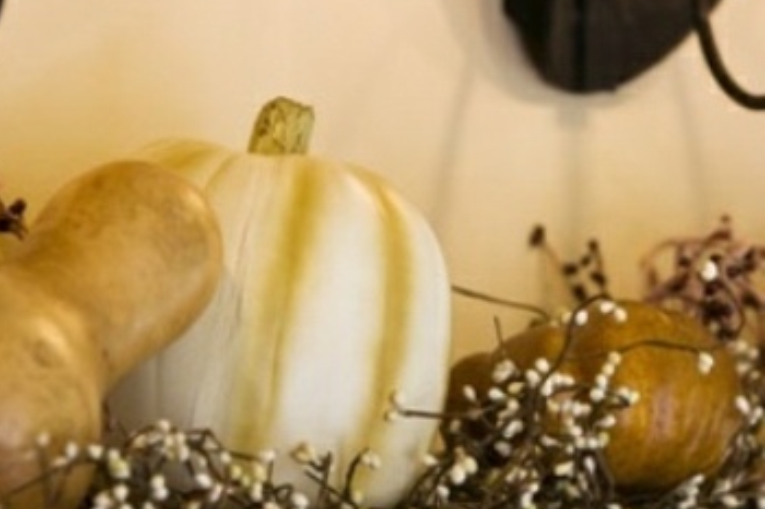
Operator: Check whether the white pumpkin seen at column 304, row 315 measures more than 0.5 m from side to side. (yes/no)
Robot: no
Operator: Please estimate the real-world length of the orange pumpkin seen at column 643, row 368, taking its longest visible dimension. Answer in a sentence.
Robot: That's around 0.16 m.
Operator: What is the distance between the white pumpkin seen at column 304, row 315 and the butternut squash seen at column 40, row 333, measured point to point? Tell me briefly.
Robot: 0.21 m
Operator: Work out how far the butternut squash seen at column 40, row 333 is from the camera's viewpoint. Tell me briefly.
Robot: Roughly 1.95 m.
